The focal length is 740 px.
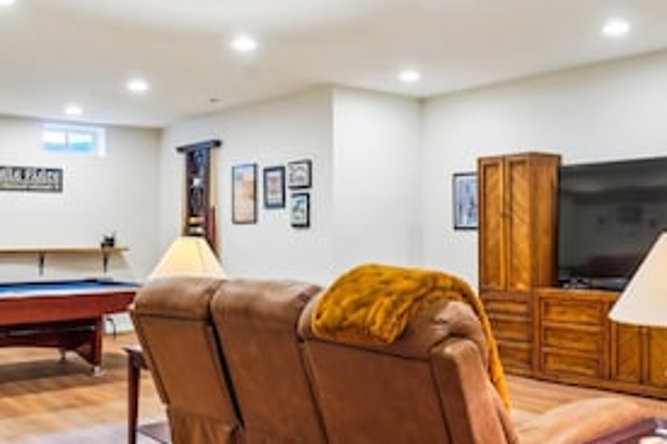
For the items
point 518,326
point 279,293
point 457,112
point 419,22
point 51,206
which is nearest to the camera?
point 279,293

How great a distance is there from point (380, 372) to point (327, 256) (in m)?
4.70

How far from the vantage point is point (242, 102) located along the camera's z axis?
8127mm

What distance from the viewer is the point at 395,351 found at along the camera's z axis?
223 cm

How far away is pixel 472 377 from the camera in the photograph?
2.13 m

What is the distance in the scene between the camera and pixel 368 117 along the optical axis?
7.29 meters

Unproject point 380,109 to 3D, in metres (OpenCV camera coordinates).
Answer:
(0.48, -1.11, 7.41)

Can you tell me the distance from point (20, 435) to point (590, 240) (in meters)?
4.33

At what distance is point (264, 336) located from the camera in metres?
2.75

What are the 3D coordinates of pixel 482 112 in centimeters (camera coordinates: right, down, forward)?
(144, -106, 714)

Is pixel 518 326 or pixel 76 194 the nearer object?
pixel 518 326

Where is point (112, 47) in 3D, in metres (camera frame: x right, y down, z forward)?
(-1.67, -1.33, 5.76)

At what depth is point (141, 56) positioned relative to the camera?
6.04m

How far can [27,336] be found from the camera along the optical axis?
624 centimetres

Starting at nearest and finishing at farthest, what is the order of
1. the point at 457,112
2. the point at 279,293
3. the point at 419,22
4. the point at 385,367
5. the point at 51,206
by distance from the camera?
the point at 385,367
the point at 279,293
the point at 419,22
the point at 457,112
the point at 51,206

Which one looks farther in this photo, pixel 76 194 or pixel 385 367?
pixel 76 194

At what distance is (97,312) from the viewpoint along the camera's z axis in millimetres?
6268

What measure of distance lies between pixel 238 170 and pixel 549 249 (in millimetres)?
3693

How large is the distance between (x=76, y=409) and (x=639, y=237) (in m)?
4.28

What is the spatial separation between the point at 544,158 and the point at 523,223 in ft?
1.92

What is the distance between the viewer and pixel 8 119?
8857mm

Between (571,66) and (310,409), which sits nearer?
(310,409)

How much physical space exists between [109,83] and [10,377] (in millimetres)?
2787
